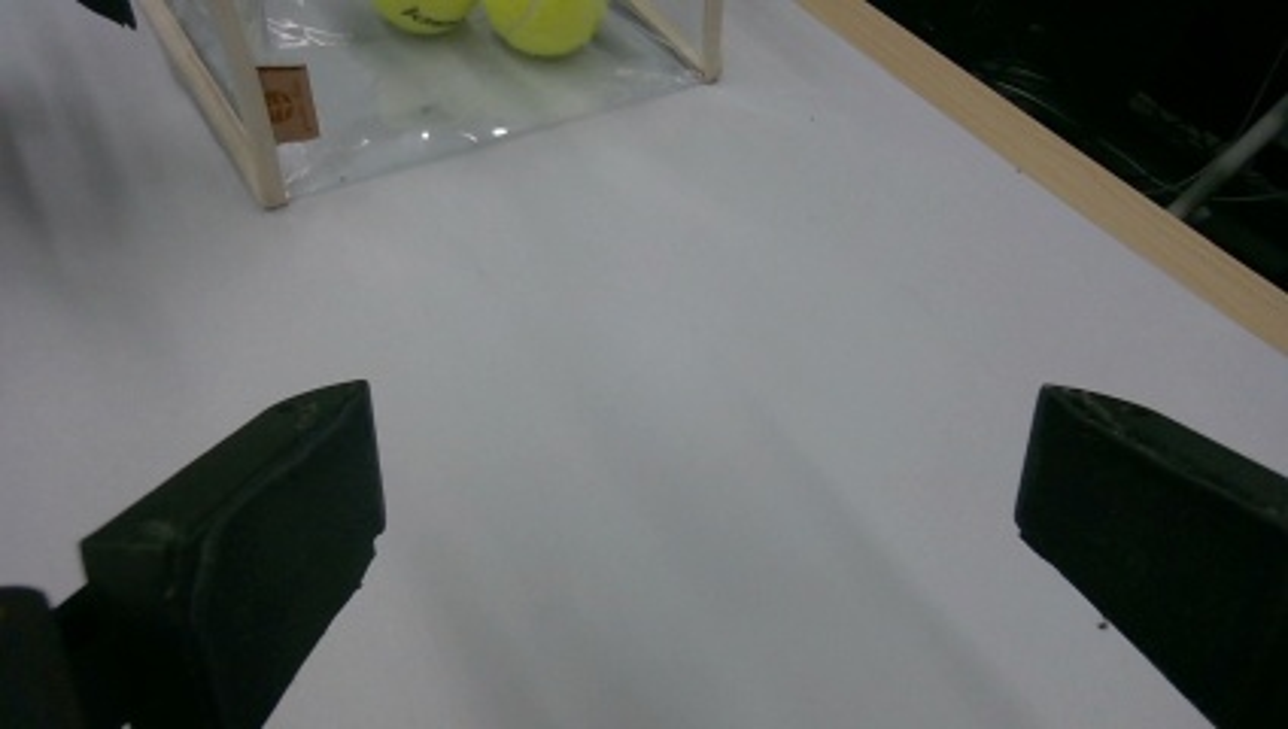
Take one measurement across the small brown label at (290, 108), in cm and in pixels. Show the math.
Real size ≈ 2.9 cm
Edge pixels: (282, 66), (297, 141)
Apparent size = √((297 - 282)² + (141 - 66)²) = 76 px
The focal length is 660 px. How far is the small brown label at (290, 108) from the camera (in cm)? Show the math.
Distance = focal length · real size / apparent size = 660 · 2.9 / 76 = 25.2 cm
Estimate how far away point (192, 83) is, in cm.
30.7
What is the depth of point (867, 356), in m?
0.277
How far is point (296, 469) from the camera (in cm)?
6.8
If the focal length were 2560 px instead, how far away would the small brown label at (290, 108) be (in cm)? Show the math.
Distance = focal length · real size / apparent size = 2560 · 2.9 / 76 = 97.7 cm
